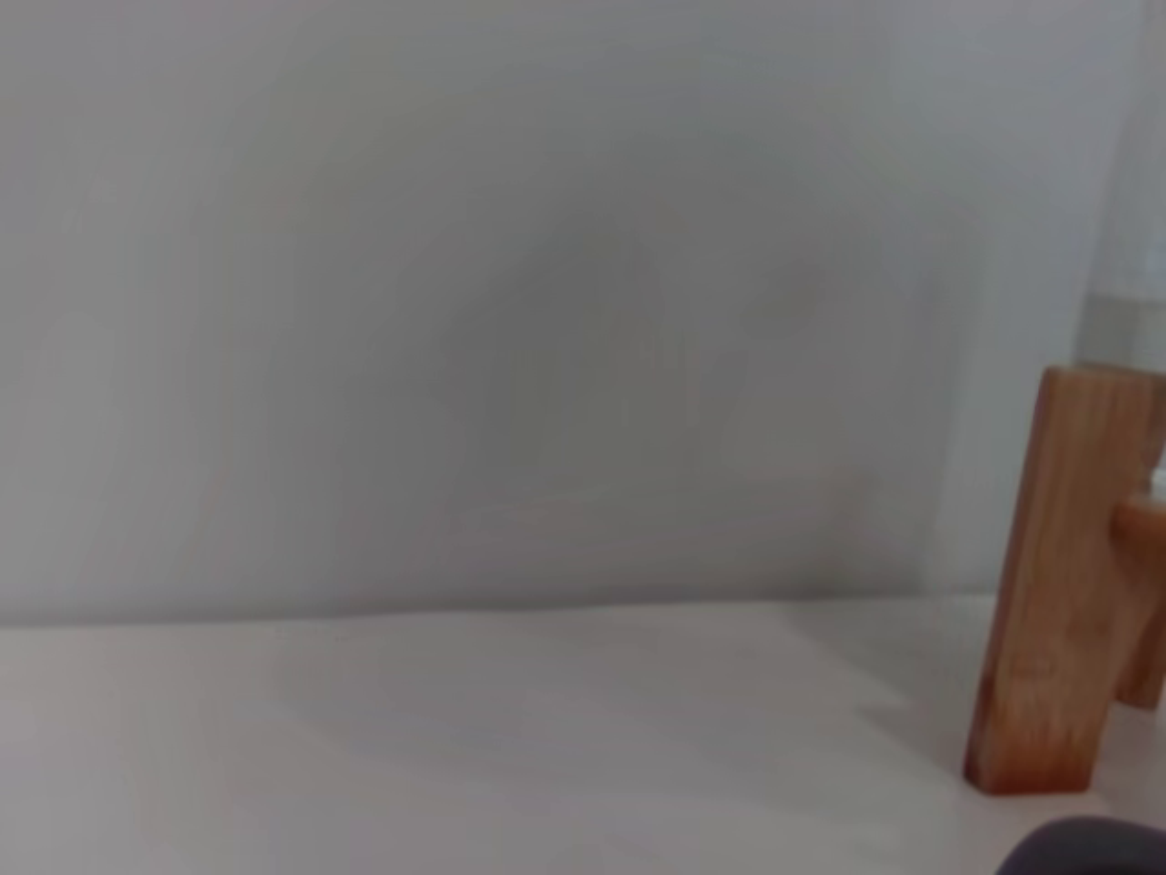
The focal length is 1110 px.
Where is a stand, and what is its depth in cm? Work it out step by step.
Location: (1066, 575)
Opposite edges: (1050, 792), (1134, 371)
Size in pixels = √((1134 − 1050)² + (792 − 371)²) = 429 px
True size ≈ 14.0 cm
Depth = focal length × true size ÷ size in pixels = 1110 × 14.0 ÷ 429 = 36.2 cm
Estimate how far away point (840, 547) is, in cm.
57.2
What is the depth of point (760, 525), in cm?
54.8
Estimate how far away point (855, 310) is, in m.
0.54
